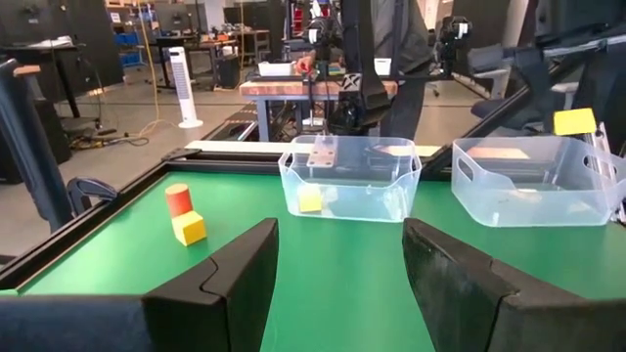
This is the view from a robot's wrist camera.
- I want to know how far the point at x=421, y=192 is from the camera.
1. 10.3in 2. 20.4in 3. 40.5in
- 2. 20.4in
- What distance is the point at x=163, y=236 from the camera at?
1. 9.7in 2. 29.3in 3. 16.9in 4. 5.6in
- 3. 16.9in
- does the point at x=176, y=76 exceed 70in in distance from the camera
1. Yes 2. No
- 1. Yes
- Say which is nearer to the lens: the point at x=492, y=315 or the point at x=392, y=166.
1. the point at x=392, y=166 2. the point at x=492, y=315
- 2. the point at x=492, y=315
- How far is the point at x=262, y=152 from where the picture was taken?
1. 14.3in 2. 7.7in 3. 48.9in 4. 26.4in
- 4. 26.4in
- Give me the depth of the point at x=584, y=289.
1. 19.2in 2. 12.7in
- 2. 12.7in
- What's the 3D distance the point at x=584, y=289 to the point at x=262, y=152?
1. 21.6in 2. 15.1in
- 1. 21.6in
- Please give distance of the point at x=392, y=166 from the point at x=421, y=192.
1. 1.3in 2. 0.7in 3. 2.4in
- 3. 2.4in
